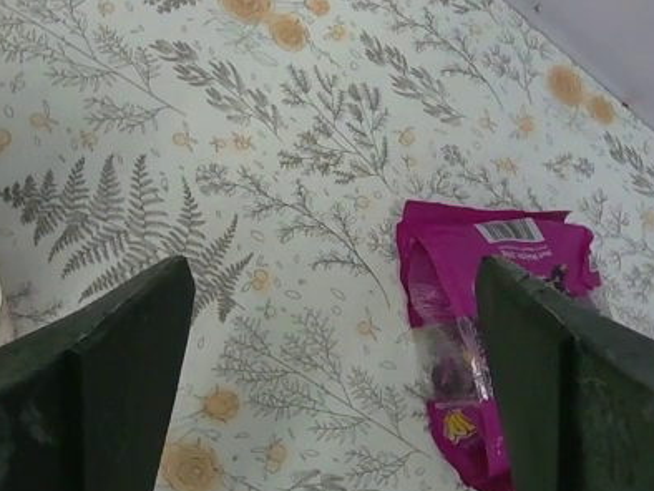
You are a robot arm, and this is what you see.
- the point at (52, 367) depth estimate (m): 0.086
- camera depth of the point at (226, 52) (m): 0.461
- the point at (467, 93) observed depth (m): 0.527
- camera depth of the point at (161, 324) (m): 0.127
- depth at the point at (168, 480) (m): 0.383
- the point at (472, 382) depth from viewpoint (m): 0.390
